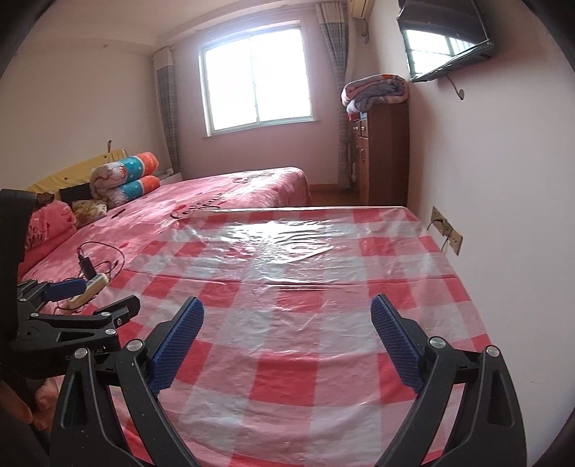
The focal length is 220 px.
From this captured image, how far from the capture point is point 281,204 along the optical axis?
1142 millimetres

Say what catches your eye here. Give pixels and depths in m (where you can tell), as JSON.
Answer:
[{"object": "wooden cabinet", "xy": [381, 154], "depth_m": 1.360}, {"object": "window", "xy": [255, 77]}, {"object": "folded blanket", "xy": [376, 89], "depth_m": 1.112}]

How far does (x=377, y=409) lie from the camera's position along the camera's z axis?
0.431 ft

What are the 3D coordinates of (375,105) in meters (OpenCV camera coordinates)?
(0.568, -0.873, 1.189)

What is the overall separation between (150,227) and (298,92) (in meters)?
2.304

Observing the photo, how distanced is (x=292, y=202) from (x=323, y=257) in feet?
3.313

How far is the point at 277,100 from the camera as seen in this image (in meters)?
2.345

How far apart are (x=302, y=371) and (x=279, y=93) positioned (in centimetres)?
283.9

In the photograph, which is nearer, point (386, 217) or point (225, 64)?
point (386, 217)

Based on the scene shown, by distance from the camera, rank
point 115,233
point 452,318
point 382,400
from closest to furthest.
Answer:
point 382,400 < point 452,318 < point 115,233

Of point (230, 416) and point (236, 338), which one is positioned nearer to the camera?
point (230, 416)

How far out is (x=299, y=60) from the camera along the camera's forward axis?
6.592ft

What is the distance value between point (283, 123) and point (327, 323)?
2621mm

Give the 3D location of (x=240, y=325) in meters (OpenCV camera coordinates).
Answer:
(-0.057, 0.100, 0.237)

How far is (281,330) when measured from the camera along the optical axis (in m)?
0.226

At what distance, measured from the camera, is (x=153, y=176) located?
1.918 metres

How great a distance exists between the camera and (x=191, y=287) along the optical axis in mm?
305

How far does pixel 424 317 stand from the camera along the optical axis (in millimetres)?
206
